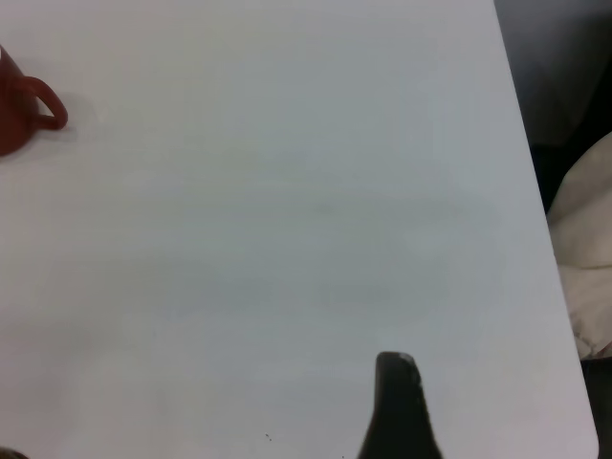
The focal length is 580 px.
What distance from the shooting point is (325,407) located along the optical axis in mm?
432

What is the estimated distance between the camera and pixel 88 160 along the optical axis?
539mm

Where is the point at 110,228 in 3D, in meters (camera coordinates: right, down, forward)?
(-0.164, -0.006, 0.503)

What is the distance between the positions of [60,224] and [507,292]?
1.251ft

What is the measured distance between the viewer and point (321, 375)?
44.4 cm

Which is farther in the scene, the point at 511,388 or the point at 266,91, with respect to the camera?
the point at 266,91

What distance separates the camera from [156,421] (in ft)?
1.393

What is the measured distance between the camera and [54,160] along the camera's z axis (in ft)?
1.764

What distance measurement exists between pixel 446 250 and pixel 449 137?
12.5 cm

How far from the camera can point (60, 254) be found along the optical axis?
19.27 inches

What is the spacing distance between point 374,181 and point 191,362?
22.9cm

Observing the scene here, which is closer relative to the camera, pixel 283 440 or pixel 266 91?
pixel 283 440

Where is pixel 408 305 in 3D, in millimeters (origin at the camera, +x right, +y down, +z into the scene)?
(88, 58, 474)

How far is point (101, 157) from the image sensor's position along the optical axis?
1.772 feet

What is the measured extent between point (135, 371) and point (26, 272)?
0.130 meters

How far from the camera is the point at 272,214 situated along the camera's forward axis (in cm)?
51.4

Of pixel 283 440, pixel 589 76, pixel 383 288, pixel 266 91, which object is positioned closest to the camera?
pixel 283 440

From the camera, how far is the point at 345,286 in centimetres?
48.1

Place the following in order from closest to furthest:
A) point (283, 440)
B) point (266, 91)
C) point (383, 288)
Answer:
point (283, 440), point (383, 288), point (266, 91)

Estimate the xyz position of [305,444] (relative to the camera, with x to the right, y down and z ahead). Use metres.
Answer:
(0.003, 0.150, 0.419)

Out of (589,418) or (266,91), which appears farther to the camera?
(266,91)

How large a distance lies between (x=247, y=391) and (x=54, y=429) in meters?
0.138

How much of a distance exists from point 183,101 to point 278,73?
0.335 ft
